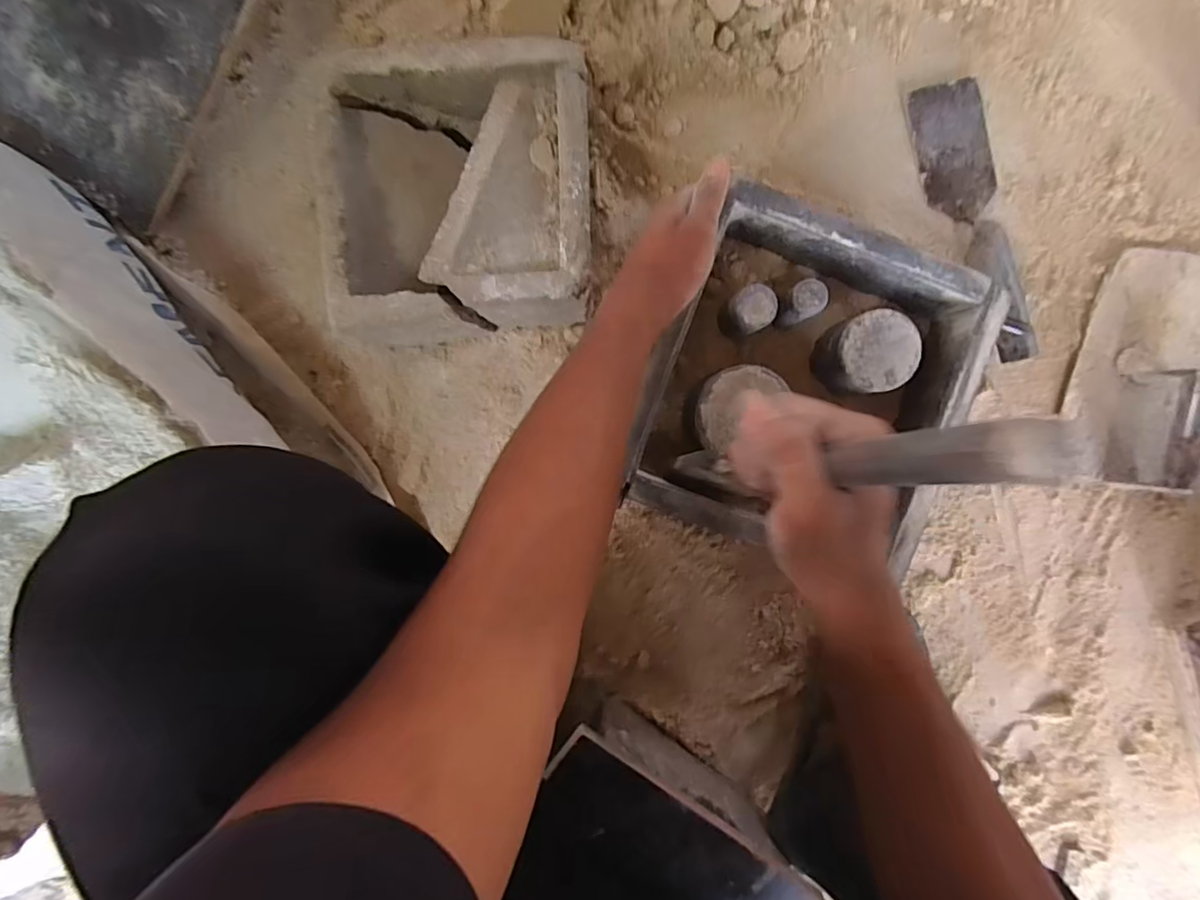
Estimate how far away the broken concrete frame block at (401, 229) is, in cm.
45.7
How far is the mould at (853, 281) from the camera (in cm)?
43.2
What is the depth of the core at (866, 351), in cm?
43.4
